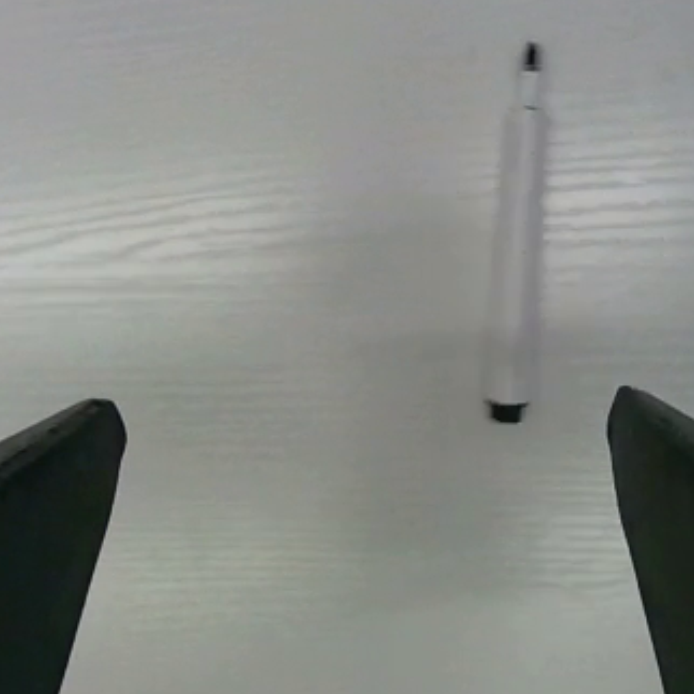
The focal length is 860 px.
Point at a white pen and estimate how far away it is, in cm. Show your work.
Position in the image: (514, 285)
Opposite edges: (506, 421), (533, 43)
Apparent size = sqrt((533 - 506)^2 + (421 - 43)^2) = 379 px
Real size ≈ 11.2 cm
Depth = focal length * real size / apparent size = 860 * 11.2 / 379 = 25.4 cm
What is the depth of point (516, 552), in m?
0.262
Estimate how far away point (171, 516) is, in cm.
26.9
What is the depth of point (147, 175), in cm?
26.2
